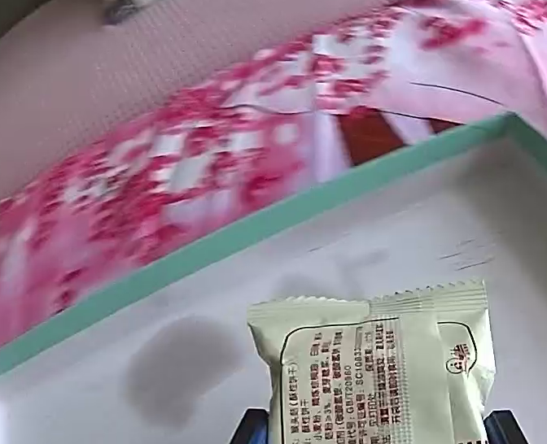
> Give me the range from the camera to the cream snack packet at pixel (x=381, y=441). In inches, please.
3.8 inches
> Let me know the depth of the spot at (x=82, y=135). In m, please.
0.374 metres
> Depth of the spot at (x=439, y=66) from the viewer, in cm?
28.1 centimetres
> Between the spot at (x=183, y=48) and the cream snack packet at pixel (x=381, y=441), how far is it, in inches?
14.3 inches
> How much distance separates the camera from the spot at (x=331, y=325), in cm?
11.7 centimetres
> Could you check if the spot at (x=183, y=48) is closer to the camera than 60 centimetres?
Yes
